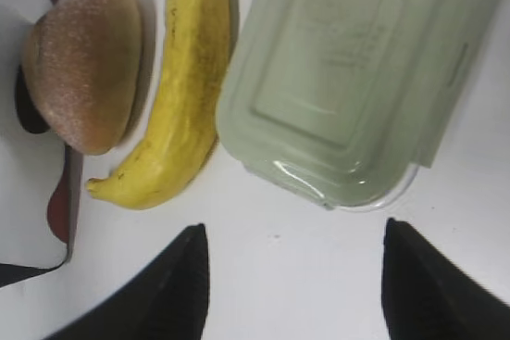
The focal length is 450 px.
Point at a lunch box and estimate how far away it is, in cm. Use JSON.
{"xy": [361, 74], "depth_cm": 18.7}
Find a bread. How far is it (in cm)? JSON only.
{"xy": [84, 64], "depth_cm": 27.3}
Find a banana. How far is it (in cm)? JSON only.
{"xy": [186, 92], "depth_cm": 25.9}
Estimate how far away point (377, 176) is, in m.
0.18
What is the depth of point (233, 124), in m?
0.21
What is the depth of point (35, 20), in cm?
32.1
